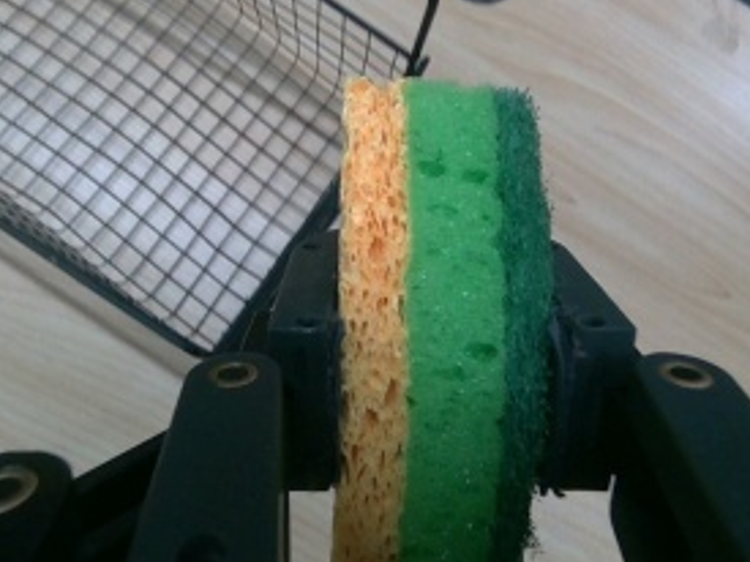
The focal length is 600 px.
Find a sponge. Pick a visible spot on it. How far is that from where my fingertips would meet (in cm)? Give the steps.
Where the fingertips would meet: pixel (422, 274), depth: about 11.2 cm
Sponge: pixel (445, 257), depth: about 7.7 cm
Ahead = object depth - fingertip depth = 7.7 - 11.2 = -3.5 cm
Right of the fingertips: about 0.0 cm
Down from the fingertips: about -0.4 cm
Straight-line distance = sqrt(ahead^2 + right^2 + down^2) = sqrt((-3.5)^2 + 0.0^2 + (-0.4)^2) = 3.5 cm
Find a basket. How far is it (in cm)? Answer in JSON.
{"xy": [110, 96], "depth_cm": 29.1}
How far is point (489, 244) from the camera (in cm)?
7.7
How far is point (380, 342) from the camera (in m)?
0.08
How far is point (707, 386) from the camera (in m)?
0.07
